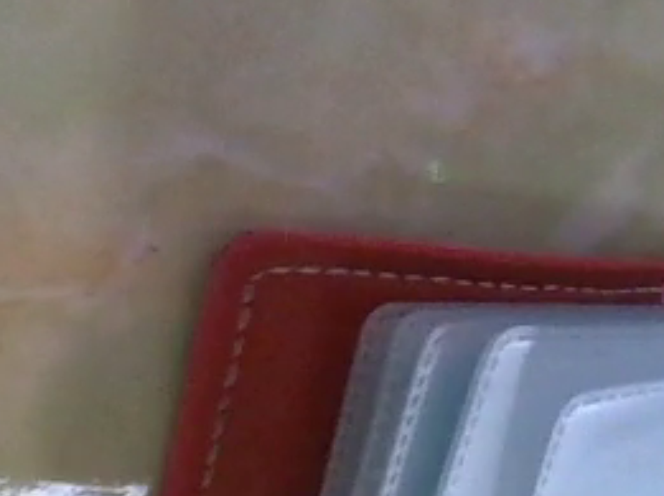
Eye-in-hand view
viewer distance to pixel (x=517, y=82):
11.2 cm.
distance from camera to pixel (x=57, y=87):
8.3 cm.
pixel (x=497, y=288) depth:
11.7 cm.
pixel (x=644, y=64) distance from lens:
12.1 cm.
